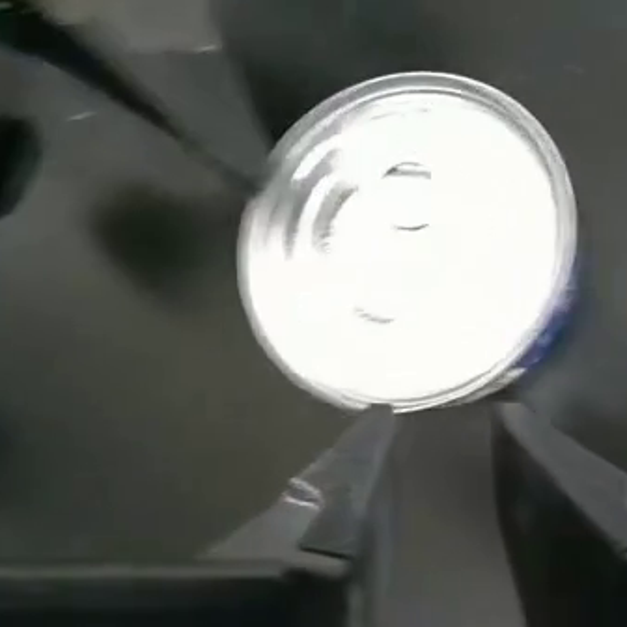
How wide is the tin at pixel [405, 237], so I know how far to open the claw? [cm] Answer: 8.4 centimeters
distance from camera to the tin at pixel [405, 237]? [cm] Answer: 14.9 centimeters
